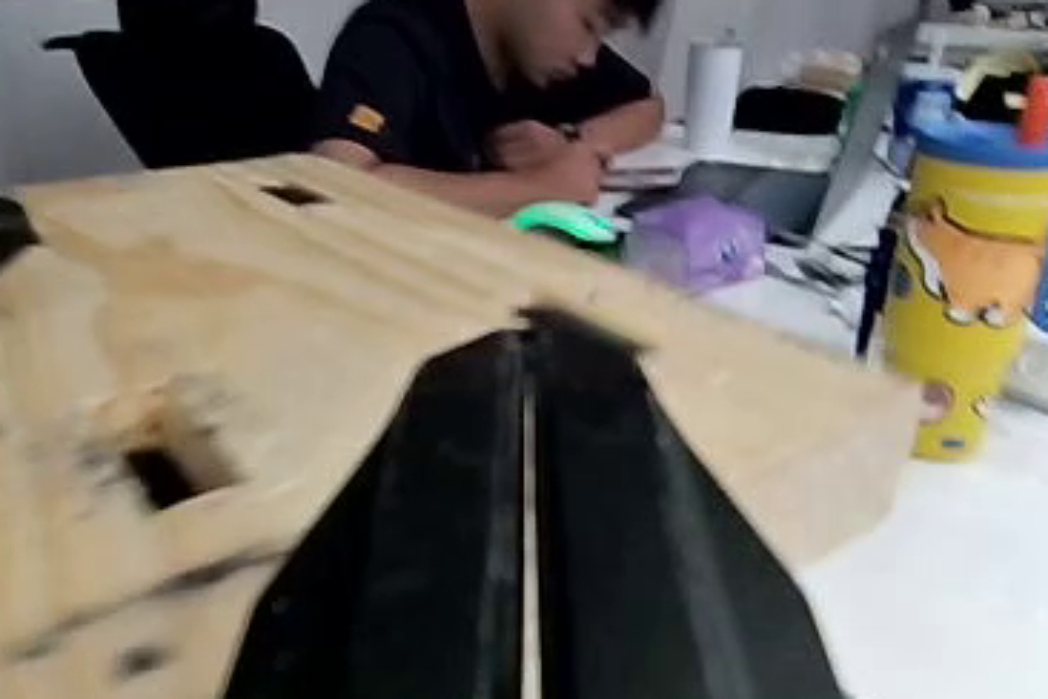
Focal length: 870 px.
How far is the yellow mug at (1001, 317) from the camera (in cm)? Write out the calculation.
Actual size ≈ 20.1 cm
Endpoints: (972, 453), (1039, 145)
Size in pixels = √((1039 − 972)² + (453 − 145)²) = 315 px
Distance from the camera = focal length × actual size ÷ size in pixels = 870 × 20.1 ÷ 315 = 55.5 cm
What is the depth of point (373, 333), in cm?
18.2
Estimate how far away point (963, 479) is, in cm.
55.2
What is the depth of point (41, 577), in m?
0.113
